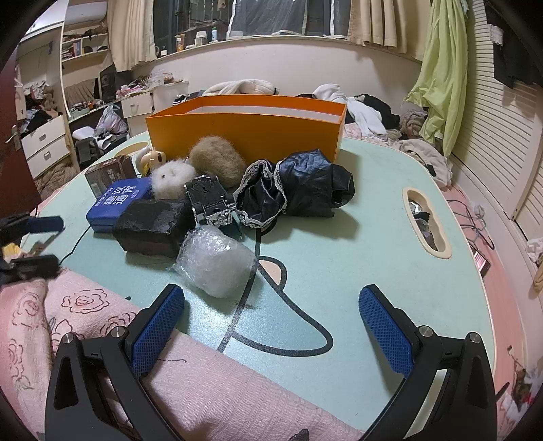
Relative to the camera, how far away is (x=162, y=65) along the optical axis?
2.992ft

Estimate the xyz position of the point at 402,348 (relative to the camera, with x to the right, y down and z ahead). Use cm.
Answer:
(5.5, 5.1, 6.3)

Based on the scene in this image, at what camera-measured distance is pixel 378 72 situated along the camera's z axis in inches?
26.29

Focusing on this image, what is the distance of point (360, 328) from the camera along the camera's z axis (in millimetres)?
102

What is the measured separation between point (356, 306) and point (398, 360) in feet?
0.17

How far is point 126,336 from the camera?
0.06m

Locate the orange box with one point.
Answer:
(244, 130)

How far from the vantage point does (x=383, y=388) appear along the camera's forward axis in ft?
0.23

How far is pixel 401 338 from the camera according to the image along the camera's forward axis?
6.6cm

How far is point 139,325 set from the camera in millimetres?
70

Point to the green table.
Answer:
(339, 271)

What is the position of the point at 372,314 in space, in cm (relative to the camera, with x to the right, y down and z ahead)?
(5.5, 4.7, 9.5)

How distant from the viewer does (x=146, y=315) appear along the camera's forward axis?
7.7cm

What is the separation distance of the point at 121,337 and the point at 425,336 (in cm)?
12.5
